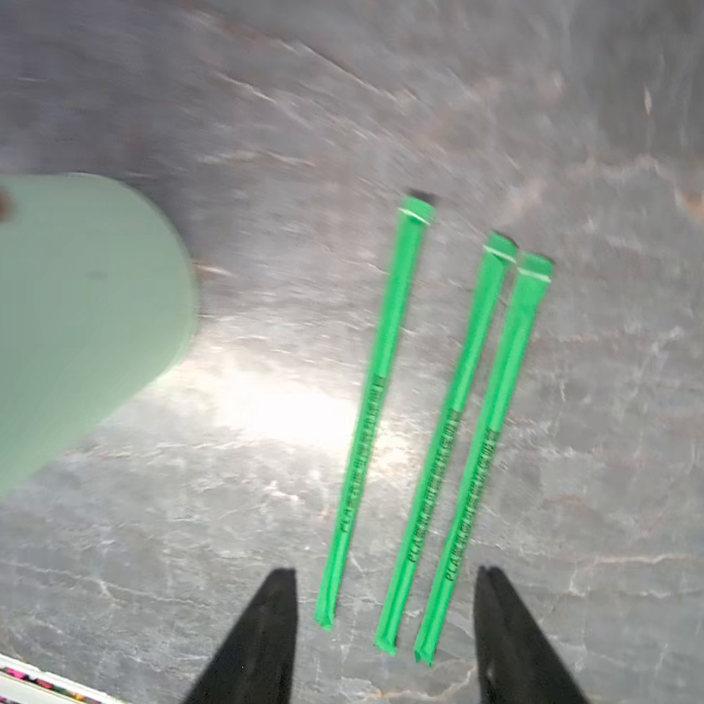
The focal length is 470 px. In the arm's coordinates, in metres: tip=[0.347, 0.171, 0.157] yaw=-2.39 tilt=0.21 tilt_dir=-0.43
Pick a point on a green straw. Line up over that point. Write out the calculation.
Green straw: pixel (417, 214)
Where the gripper would land: (408, 358)
Error right in the image: about 0.003 m
Error up in the image: about 0.065 m
Image right, in the arm's axes = (cos(yaw), sin(yaw)) = (cos(-2.39), sin(-2.39)) = (-0.731, -0.683)
Image up, in the arm's axes = (-sin(yaw), cos(yaw)) = (0.683, -0.731)
Move = error right * image right + error up * image up = 0.003 * (-0.731, -0.683) + 0.065 * (0.683, -0.731) = (0.042, -0.050) m
Goal = tip + move = (0.347, 0.171) + (0.042, -0.050) = (0.389, 0.121) m
Distance to move = sqrt(0.042^2 + (-0.050)^2) = 0.065 m
Lined up already (within 0.02 m)? 0.065 >= 0.02, so no
